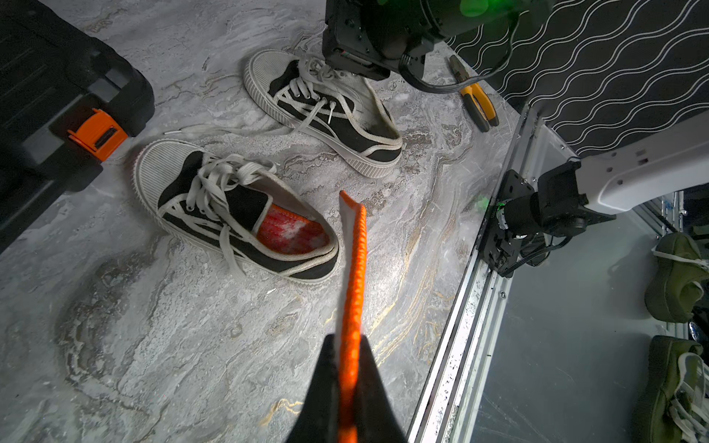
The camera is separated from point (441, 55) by 52.4 cm.
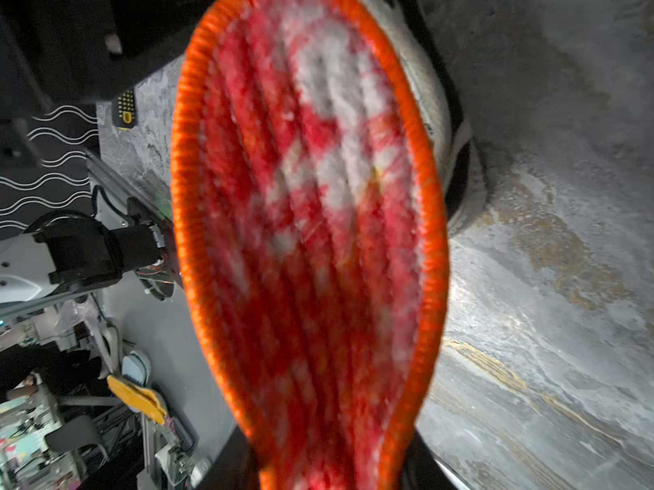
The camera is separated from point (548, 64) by 14.4 cm.
